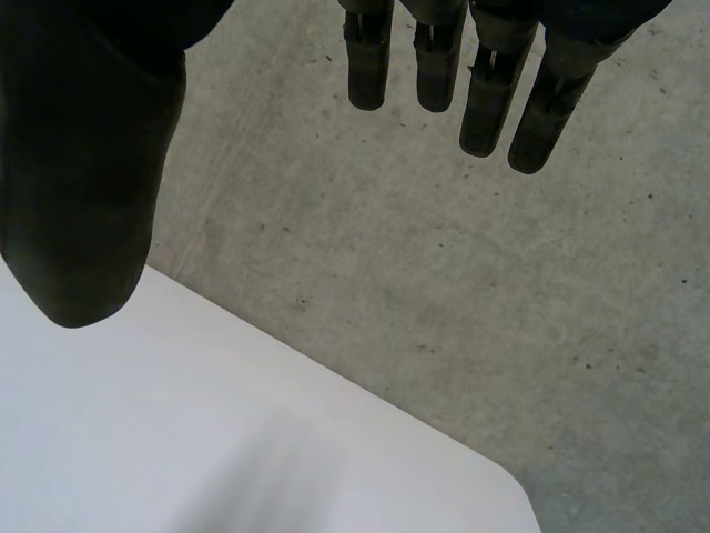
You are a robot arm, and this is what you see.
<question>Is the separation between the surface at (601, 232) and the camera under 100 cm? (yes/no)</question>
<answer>yes</answer>
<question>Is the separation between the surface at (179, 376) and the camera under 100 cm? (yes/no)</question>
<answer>yes</answer>
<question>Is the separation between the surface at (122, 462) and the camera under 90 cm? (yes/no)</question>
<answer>yes</answer>
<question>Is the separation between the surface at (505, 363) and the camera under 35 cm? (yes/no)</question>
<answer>no</answer>
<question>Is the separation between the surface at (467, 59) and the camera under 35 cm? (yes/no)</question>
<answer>no</answer>
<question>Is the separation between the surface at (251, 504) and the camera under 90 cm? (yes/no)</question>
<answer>yes</answer>
